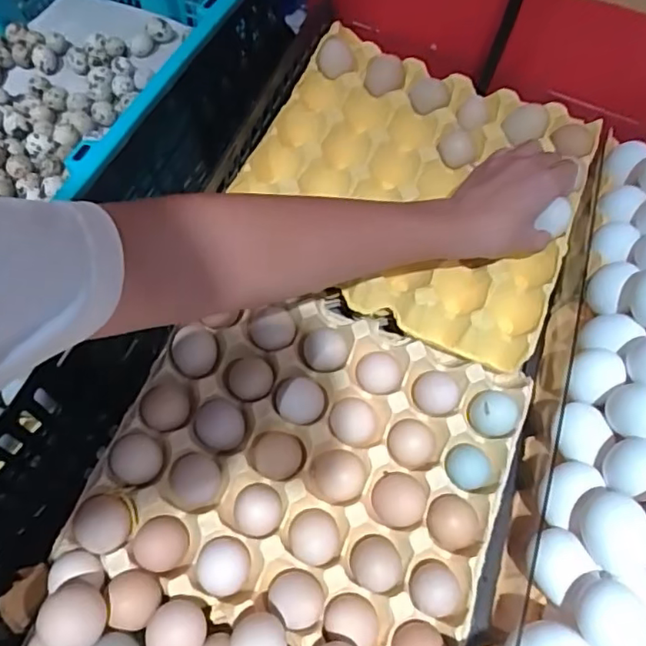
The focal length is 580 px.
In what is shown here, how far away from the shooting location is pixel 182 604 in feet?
1.266

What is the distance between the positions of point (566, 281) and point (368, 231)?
0.894 feet

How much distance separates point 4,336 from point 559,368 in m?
0.448

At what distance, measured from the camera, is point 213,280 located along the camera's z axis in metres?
0.328

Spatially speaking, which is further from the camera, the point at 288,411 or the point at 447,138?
the point at 447,138

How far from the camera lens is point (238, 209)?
13.09 inches

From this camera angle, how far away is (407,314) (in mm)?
495

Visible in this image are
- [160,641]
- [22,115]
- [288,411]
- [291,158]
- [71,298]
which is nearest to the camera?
[71,298]

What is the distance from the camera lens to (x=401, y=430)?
0.466m

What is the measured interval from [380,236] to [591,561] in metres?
0.264

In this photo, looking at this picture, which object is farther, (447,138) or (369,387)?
(447,138)

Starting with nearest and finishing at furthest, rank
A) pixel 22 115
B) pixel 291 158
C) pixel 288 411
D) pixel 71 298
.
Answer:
pixel 71 298 < pixel 288 411 < pixel 291 158 < pixel 22 115

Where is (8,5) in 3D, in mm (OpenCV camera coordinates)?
(-384, -386, 710)

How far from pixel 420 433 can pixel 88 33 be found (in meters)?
0.600

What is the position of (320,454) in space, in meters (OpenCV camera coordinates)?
(-0.002, 0.106, 0.468)

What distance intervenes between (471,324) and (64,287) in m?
0.321

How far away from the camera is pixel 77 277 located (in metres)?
0.253

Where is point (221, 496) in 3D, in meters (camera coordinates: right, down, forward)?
(-0.077, 0.132, 0.445)

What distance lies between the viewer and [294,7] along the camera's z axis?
0.726 metres

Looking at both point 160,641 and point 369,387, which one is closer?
point 160,641

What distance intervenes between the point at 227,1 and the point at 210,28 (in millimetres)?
28

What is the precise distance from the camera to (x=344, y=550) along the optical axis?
43.7cm

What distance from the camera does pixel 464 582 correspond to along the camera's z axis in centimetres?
42.6
